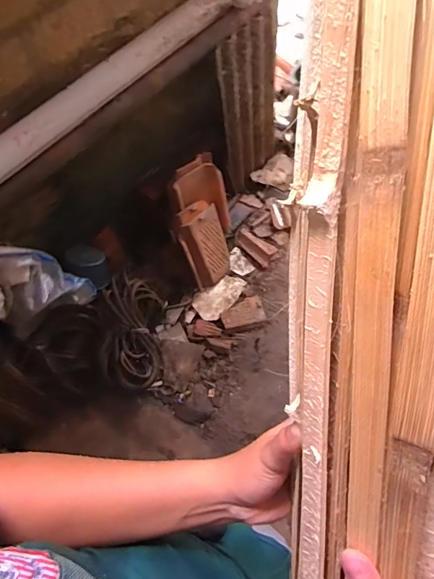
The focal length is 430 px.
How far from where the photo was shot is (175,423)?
1585 mm

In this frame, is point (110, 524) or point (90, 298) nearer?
point (110, 524)

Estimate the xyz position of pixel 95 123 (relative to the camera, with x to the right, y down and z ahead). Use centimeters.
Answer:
(-35.3, -48.6, 126.3)

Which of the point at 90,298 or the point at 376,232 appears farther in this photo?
the point at 90,298

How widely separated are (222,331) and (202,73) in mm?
948

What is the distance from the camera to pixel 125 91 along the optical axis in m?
1.287

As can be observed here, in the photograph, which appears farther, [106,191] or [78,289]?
[106,191]

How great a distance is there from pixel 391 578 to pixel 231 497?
0.158 metres

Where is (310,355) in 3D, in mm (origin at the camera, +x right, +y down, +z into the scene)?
(57, 40, 259)

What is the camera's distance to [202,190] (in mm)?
1652

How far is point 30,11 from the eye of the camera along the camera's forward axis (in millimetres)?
1058

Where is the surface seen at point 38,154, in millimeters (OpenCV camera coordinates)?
(-478, -362, 1167)

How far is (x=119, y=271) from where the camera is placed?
63.04 inches

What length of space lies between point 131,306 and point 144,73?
0.778 m

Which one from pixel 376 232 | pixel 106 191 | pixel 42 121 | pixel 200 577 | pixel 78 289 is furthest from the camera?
pixel 106 191

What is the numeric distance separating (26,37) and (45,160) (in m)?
0.299

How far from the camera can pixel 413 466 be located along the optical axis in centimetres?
22.5

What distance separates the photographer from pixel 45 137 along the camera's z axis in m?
1.161

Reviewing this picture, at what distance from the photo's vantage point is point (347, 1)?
0.664 feet

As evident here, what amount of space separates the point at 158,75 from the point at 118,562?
1.346 m

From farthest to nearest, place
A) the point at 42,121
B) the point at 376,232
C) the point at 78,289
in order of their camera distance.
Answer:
the point at 78,289 > the point at 42,121 > the point at 376,232

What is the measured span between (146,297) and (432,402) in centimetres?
146.4

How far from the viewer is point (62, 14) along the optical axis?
1.119 metres
